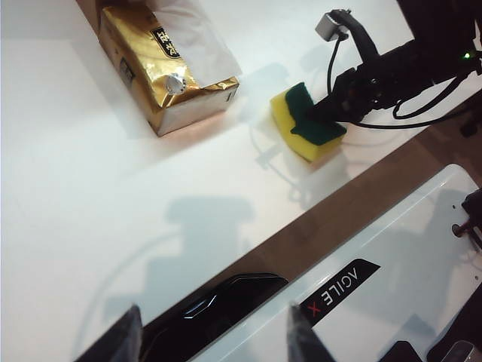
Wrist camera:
**Where along the depth axis is the tissue pack located at (139, 48), counting from the camera?
a. 0.355 m b. 0.175 m c. 0.717 m**
a. 0.355 m

**How much farther forward along the tool axis is the sponge located at (312, 139) than the fingertips?
a. 0.354 m b. 0.664 m**
a. 0.354 m

**Gripper needs to go left or right to reach the tissue pack located at (139, 48)?
a. right b. left**
b. left

**How far are the fingers' ends from the logo located at (321, 302)?
a. 0.327 m b. 1.304 m c. 0.823 m d. 0.519 m**
a. 0.327 m

**left or right to line up w/ the sponge located at (312, 139)?
a. right b. left**
a. right

